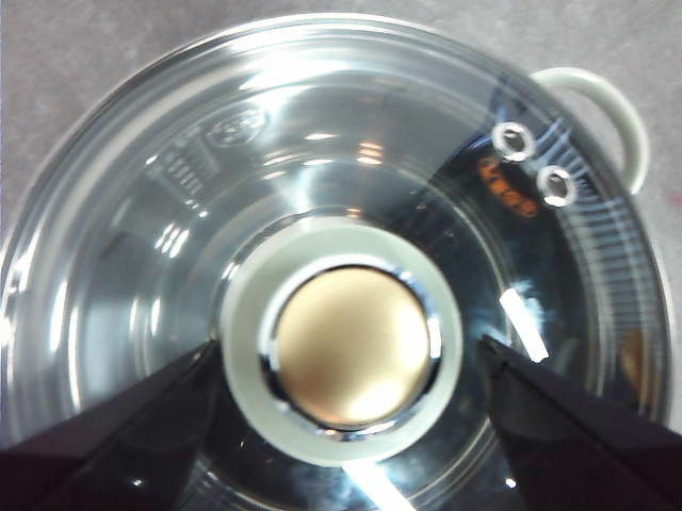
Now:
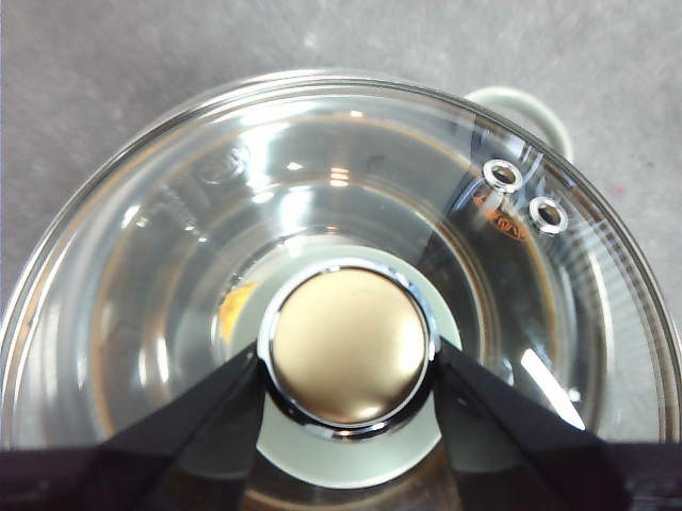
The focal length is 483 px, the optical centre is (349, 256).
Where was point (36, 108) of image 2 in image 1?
[45, 38]
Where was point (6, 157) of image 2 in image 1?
[9, 90]
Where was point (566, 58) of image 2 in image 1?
[640, 40]
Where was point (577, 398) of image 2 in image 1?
hidden
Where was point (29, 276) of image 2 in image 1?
out of view
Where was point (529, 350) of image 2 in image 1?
hidden
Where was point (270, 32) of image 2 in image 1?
out of view
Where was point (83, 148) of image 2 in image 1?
[92, 89]
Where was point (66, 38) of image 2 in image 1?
out of view
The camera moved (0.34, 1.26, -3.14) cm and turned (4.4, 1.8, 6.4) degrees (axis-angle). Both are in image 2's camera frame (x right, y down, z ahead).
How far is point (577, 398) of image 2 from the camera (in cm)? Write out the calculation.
Match in image 1: hidden, so can't triangulate
Depth ≈ 17.0 cm
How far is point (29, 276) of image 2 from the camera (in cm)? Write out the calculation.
Match in image 1: out of view, so can't triangulate
Depth ≈ 13.8 cm
